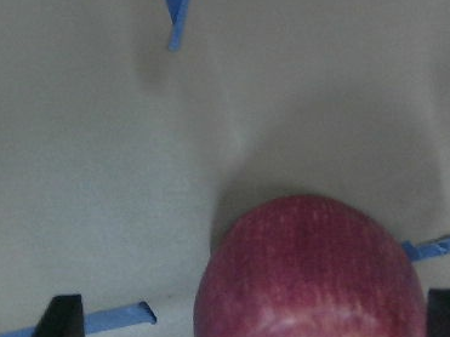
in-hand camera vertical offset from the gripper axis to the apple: Up: 0.006 m
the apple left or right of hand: Right
